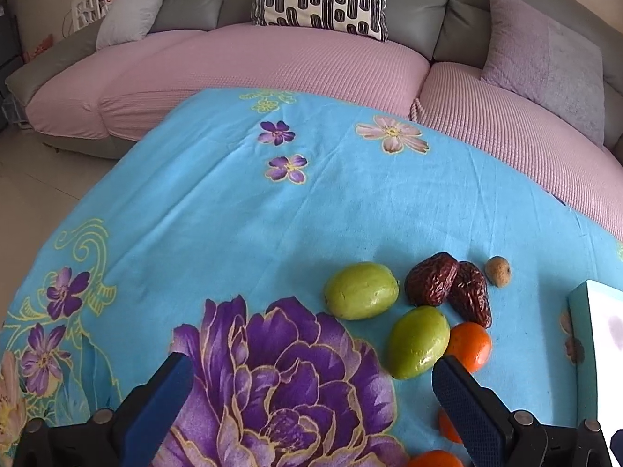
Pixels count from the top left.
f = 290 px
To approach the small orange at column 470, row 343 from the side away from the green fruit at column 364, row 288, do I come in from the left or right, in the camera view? right
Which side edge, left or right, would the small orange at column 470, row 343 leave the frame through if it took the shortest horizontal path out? right
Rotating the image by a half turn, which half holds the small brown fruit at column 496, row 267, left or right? left
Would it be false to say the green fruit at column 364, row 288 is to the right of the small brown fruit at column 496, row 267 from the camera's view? yes
